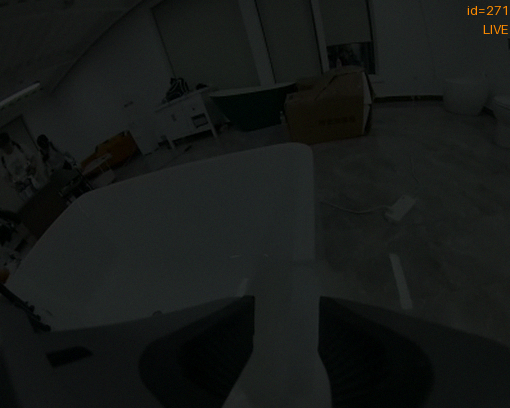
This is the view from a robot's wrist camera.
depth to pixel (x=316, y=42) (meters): 2.37
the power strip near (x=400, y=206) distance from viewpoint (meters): 0.92
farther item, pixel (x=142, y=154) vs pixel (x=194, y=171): pixel (x=142, y=154)
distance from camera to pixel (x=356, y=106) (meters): 1.52
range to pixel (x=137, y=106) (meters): 3.55
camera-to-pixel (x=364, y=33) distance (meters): 2.04
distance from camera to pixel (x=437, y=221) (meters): 0.77
